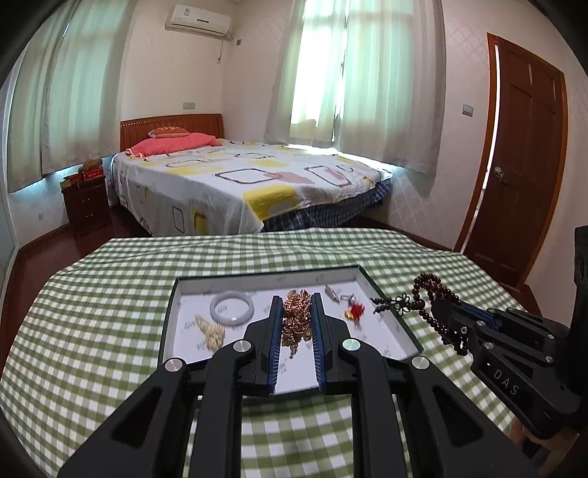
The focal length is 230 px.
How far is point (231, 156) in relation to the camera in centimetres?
135.9

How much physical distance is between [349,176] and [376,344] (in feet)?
3.80

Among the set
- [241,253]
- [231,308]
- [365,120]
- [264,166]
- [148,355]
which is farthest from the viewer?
[365,120]

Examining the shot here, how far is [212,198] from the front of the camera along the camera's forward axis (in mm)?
679

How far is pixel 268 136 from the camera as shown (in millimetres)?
2152

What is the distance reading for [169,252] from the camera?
0.45m

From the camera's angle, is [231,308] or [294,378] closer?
[294,378]

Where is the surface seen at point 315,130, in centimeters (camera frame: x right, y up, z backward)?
(15.7, 101.5, -179.5)

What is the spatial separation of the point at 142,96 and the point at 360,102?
222.5 centimetres

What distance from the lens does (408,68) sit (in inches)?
45.84

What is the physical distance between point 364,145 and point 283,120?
0.85m

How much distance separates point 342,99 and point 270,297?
1868mm

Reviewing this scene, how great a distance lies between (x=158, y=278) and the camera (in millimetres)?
374

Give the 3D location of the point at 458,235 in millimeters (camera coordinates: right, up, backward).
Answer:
(1324, 92, -1507)

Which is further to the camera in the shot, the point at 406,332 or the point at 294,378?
the point at 406,332

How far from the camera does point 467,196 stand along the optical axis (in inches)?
53.47

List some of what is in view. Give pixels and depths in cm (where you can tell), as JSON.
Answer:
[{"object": "green-checked desk", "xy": [92, 331]}, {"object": "pale jade bangle", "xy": [231, 308]}, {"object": "bunched rose-gold chain", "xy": [297, 324]}, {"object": "green-rimmed tray", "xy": [168, 324], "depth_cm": 26.0}, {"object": "red-and-gold charm", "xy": [353, 311], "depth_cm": 34.6}]

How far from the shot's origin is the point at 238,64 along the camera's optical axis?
2.06 metres
